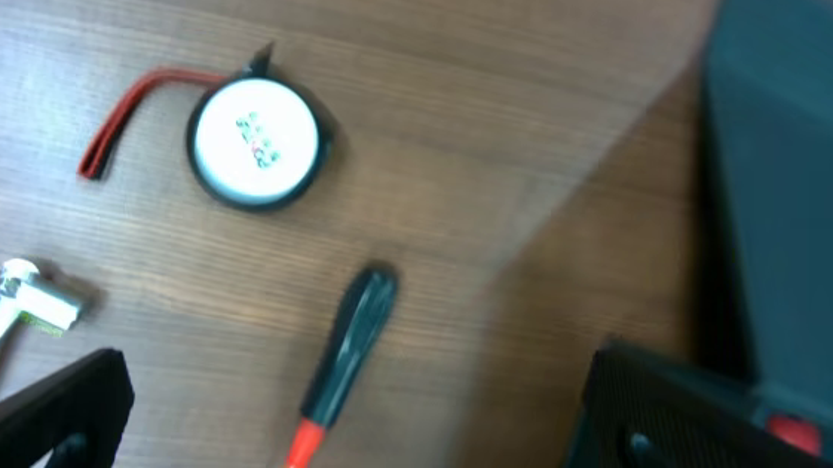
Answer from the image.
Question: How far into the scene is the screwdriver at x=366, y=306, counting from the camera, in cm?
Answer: 21.0 cm.

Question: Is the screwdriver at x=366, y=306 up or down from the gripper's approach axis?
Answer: Down.

